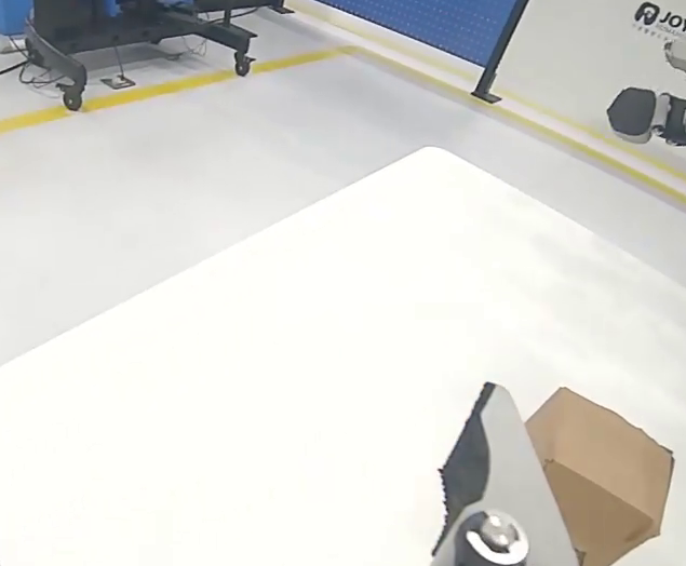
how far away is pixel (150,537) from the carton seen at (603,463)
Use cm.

roughly 28 centimeters

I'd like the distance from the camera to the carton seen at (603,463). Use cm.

roughly 34 centimeters

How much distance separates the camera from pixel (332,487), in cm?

roughly 35 centimeters

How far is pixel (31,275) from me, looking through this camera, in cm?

roughly 120 centimeters

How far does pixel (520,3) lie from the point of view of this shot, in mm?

roughly 3033 millimeters

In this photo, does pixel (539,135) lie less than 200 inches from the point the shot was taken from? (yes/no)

yes

